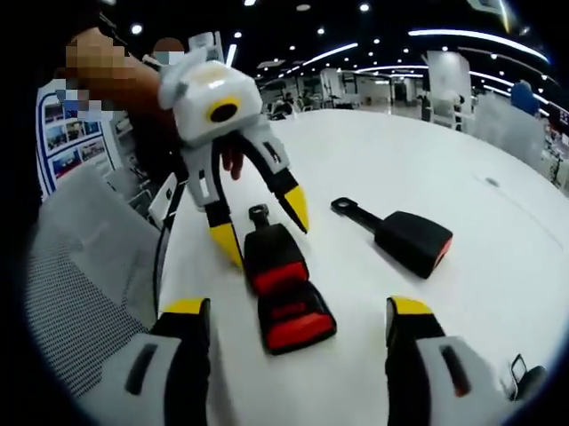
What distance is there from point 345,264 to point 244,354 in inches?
4.75

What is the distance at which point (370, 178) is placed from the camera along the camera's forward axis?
0.973 feet

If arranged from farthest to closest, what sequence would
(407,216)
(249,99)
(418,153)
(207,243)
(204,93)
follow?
(418,153) → (207,243) → (407,216) → (249,99) → (204,93)

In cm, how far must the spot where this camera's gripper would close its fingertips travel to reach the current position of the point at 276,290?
2.0

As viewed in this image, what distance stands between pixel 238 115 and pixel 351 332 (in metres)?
0.19

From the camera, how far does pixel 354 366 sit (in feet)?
0.31

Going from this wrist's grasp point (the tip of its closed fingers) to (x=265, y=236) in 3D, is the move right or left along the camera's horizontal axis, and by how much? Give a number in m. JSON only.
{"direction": "left", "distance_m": 0.029}

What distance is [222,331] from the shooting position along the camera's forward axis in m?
0.13

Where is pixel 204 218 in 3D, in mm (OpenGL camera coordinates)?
(-141, -1, -284)

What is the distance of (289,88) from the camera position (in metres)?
5.09

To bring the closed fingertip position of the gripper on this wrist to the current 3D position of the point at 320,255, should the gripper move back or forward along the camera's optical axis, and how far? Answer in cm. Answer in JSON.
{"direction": "forward", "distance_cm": 6.0}

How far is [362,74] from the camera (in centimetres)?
440.4

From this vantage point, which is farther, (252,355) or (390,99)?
(390,99)

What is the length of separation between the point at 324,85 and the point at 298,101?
1.12 metres

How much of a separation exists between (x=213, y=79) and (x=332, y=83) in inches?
255.52

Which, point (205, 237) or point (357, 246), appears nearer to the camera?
point (357, 246)

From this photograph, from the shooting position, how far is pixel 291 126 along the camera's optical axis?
880 millimetres

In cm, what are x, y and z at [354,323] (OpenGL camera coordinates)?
(4.8, -8.1, -12.2)

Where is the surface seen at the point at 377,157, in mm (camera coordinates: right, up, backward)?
(191, 135, -372)

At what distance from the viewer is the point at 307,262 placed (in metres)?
0.18

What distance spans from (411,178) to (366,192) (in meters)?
0.10

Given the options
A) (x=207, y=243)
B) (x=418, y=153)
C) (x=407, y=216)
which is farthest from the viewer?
(x=418, y=153)

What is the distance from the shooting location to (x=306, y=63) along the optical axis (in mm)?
4560

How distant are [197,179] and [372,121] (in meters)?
0.91

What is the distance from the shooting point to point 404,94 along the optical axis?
3.98 meters

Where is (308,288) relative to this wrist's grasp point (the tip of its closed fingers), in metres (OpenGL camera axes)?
(0.009, 0.010, -0.005)
